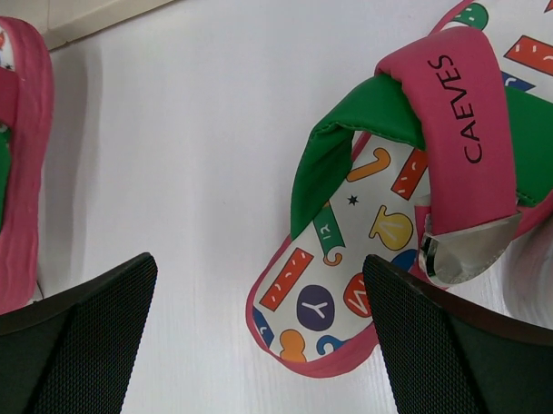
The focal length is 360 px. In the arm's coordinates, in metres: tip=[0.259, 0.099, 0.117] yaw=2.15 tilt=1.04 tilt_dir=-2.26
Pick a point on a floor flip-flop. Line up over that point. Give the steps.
Floor flip-flop: pixel (445, 177)
Spot straight below the gripper: (310, 257)
Gap right in the image ≈ 0.073 m
Gap up in the image ≈ 0.033 m
Image right, in the arm's axes = (cos(yaw), sin(yaw)) = (cos(2.15), sin(2.15)) = (-0.547, 0.837)
Image up, in the arm's axes = (-sin(yaw), cos(yaw)) = (-0.837, -0.547)
Move = gap right × image right + gap up × image up = 0.073 × (-0.547, 0.837) + 0.033 × (-0.837, -0.547) = (-0.068, 0.043) m
Goal = tip + move = (0.259, 0.099) + (-0.068, 0.043) = (0.191, 0.142) m
Length of the move = √((-0.068)² + 0.043²) = 0.080 m
Lined up before moving (within 0.02 m)? 0.080 ≥ 0.02, so no
